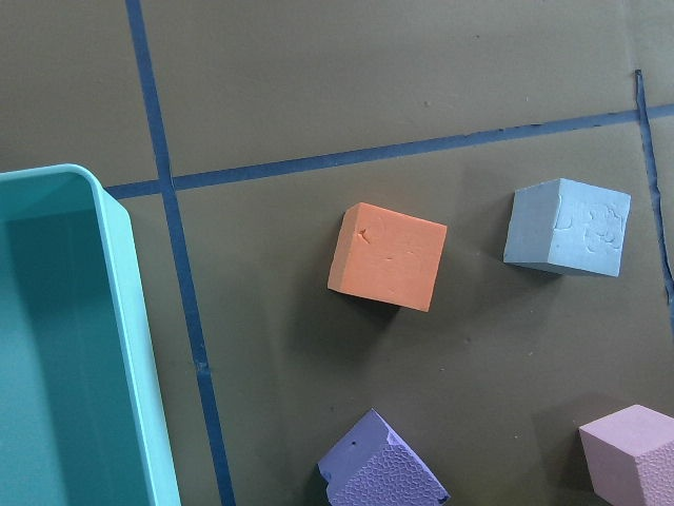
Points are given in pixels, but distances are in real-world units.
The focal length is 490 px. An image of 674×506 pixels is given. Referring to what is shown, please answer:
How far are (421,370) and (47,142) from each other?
12.55 inches

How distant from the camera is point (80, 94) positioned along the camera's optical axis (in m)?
0.340

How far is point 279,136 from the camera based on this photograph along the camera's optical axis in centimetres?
36.6

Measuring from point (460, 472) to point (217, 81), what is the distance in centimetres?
35.6

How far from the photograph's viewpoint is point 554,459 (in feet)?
1.340

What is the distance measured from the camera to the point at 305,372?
1.214 feet

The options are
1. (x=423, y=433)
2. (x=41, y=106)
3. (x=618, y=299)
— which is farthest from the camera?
(x=618, y=299)

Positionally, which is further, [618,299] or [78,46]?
[618,299]

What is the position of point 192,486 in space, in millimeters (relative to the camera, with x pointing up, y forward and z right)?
(-167, 355, -105)

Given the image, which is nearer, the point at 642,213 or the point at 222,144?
the point at 222,144

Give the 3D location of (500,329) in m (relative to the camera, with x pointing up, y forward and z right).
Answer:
(-0.060, 0.399, 0.133)

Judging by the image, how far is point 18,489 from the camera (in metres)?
0.332

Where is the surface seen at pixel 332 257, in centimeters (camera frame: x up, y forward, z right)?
(-0.1, 37.3, -0.4)

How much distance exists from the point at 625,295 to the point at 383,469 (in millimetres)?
261

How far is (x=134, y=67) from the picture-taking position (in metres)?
0.347

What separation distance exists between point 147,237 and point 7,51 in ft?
0.513

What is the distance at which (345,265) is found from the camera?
0.319 metres

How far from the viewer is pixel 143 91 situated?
1.142ft

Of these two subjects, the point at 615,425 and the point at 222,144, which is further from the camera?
the point at 615,425

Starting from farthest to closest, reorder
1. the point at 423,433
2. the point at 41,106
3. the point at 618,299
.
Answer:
the point at 618,299 > the point at 423,433 > the point at 41,106

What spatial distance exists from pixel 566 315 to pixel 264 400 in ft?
0.841

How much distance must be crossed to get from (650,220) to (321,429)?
1.089 feet

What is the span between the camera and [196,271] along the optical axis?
0.355m
